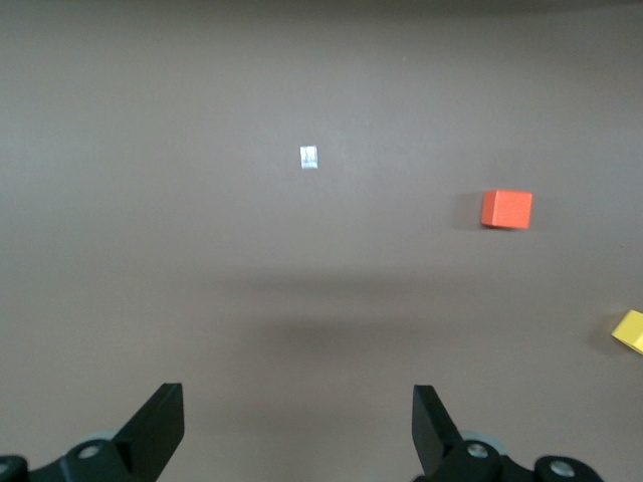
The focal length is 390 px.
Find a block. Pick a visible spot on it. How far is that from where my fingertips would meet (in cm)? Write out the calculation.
Where the fingertips would meet: at (300, 392), depth ≈ 16.4 cm
Block: at (505, 208), depth ≈ 53.1 cm
Forward = object depth - fingertip depth = 53.1 - 16.4 = 36.7 cm
Right of the fingertips ≈ 25.9 cm
Down from the fingertips ≈ -11.3 cm
Total distance = √(forward² + right² + down²) = √(36.7² + 25.9² + (-11.3)²) = 46.3 cm
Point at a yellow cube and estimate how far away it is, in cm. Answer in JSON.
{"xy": [628, 331], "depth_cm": 57.1}
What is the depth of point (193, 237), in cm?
60.0
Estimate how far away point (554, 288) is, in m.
0.584
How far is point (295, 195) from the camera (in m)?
0.587
